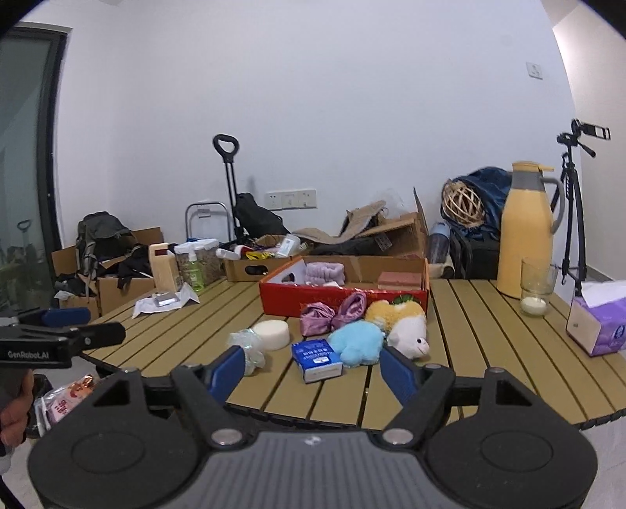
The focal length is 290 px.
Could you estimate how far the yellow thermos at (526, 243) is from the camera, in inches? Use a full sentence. From the lens, the yellow thermos at (526, 243) is about 19.5 inches away.
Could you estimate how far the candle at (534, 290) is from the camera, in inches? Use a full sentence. From the lens, the candle at (534, 290) is about 17.4 inches away.
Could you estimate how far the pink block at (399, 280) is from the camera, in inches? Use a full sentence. From the lens, the pink block at (399, 280) is about 24.7 inches away.
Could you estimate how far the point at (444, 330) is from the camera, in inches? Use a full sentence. From the lens, the point at (444, 330) is about 18.2 inches away.
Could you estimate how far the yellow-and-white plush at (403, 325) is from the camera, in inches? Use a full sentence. From the lens, the yellow-and-white plush at (403, 325) is about 16.0 inches away.
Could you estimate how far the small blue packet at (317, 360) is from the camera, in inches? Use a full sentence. From the lens, the small blue packet at (317, 360) is about 14.6 inches away.
